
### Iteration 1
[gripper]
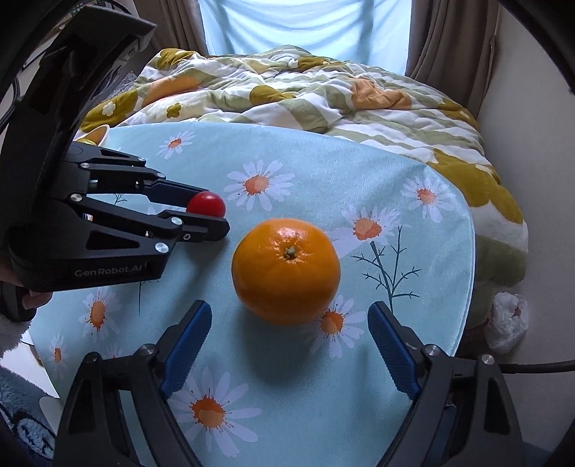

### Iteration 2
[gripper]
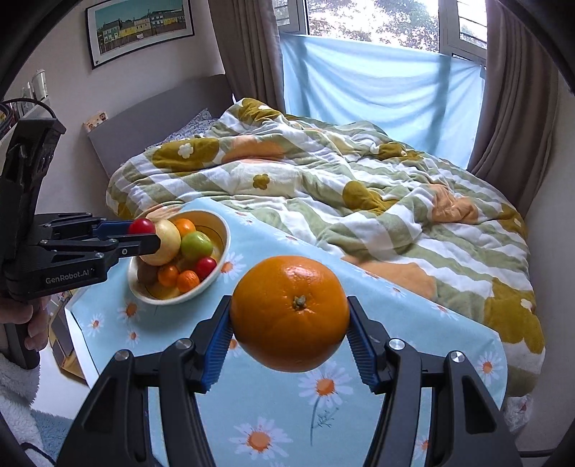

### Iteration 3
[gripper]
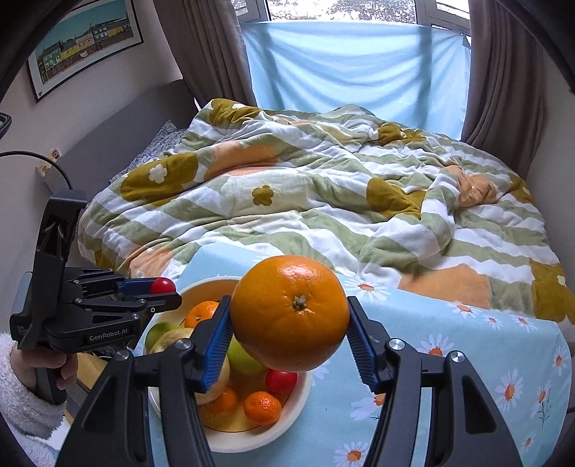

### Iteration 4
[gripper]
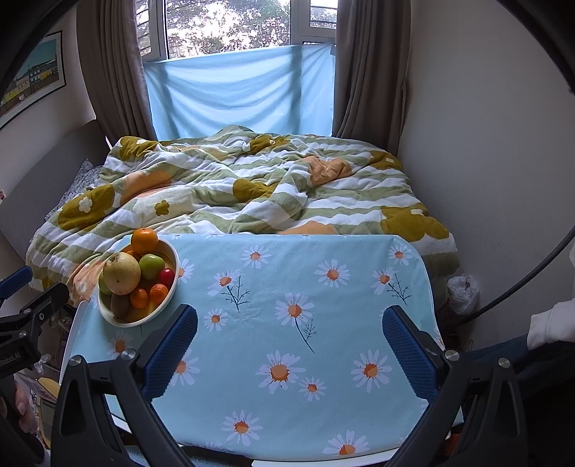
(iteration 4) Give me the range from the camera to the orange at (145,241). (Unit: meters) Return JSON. {"value_m": 0.352}
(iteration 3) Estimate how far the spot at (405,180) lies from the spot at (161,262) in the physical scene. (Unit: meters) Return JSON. {"value_m": 0.809}
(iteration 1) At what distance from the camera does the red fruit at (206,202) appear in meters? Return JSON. {"value_m": 0.148}
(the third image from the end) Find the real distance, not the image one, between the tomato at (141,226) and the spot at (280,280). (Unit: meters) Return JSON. {"value_m": 0.149}
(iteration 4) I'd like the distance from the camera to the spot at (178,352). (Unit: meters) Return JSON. {"value_m": 0.087}
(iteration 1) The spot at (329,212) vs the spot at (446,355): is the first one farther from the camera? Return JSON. {"value": true}
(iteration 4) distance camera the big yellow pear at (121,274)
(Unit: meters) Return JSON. {"value_m": 0.274}
